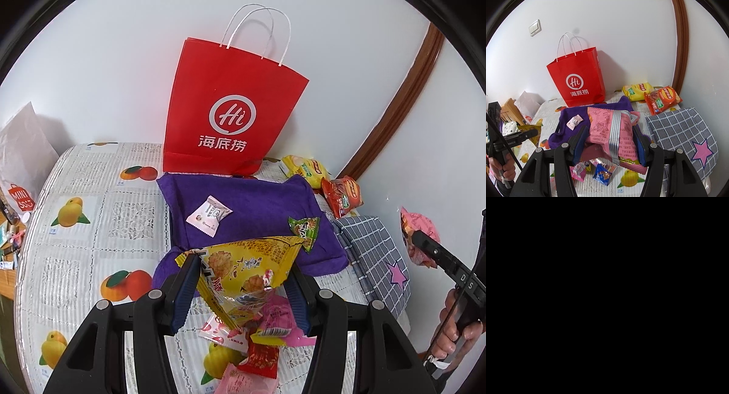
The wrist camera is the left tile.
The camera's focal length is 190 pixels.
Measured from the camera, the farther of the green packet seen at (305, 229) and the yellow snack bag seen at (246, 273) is the green packet.
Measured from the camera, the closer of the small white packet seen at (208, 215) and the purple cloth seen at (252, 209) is the small white packet.
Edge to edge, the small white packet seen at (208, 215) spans 4.6 cm.
